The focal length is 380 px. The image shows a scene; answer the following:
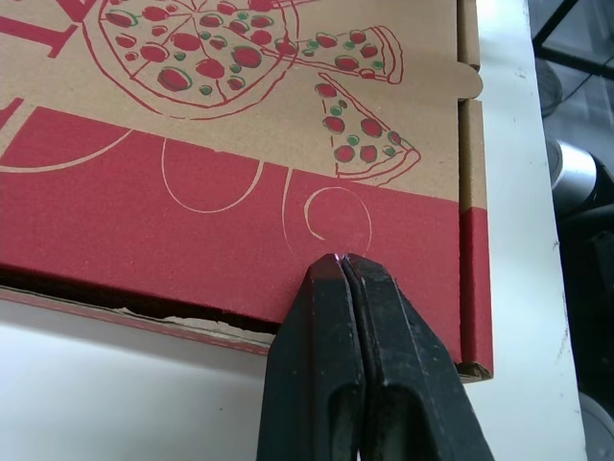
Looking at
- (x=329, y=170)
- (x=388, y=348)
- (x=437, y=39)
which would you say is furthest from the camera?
(x=437, y=39)

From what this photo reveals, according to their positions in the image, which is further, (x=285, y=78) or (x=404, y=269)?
(x=285, y=78)

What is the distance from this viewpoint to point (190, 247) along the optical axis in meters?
0.10

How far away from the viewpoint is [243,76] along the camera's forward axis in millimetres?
131

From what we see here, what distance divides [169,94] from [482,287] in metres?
0.11

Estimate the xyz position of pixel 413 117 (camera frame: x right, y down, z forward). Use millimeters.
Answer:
(37, -40, 133)

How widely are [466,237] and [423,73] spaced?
0.07 m

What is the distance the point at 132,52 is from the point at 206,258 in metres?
0.08

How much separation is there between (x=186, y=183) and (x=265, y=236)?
27 millimetres

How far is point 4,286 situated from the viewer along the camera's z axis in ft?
0.30

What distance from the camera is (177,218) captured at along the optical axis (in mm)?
100

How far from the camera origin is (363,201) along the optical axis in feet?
0.37

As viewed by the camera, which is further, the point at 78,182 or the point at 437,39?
the point at 437,39

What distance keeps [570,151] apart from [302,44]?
1.018 ft

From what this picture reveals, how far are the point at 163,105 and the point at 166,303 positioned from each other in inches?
2.59

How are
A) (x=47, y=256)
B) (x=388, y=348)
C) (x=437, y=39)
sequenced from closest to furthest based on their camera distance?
(x=388, y=348) → (x=47, y=256) → (x=437, y=39)

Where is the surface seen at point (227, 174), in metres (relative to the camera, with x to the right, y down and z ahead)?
(-0.024, -0.017, 0.110)

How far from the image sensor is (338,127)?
0.13m

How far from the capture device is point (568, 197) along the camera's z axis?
34.0cm

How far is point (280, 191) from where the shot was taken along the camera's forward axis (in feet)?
0.36

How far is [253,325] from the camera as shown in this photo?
89mm

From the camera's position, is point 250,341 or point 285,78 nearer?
point 250,341

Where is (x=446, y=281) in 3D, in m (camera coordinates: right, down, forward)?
(0.037, 0.014, 0.103)
